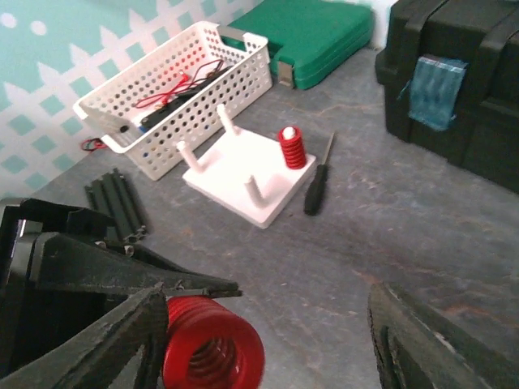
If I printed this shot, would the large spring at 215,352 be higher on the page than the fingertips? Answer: No.
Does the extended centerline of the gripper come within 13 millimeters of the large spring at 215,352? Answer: No.
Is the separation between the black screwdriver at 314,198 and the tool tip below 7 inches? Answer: No.
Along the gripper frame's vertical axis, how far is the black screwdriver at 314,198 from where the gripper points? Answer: Down by 106 millimeters.
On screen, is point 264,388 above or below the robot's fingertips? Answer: Below.
